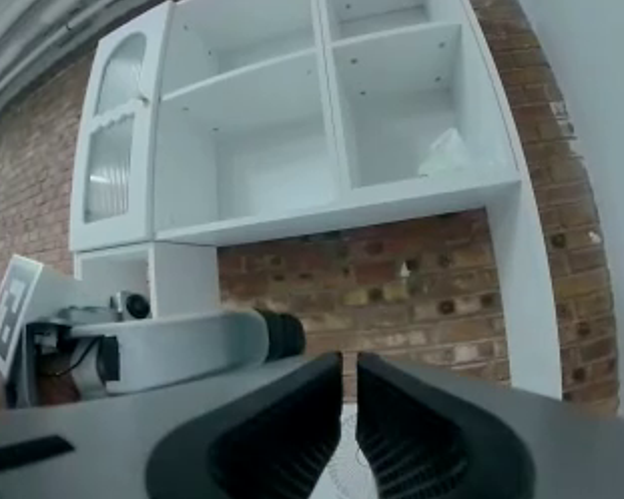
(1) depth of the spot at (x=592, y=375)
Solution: Depth: 57.3cm.
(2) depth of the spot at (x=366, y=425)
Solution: Depth: 10.3cm.
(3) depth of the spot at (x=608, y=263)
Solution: Depth: 56.1cm.
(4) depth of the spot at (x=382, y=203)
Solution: Depth: 46.5cm.
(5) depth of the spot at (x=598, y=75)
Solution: Depth: 43.0cm.
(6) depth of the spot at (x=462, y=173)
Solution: Depth: 42.3cm.
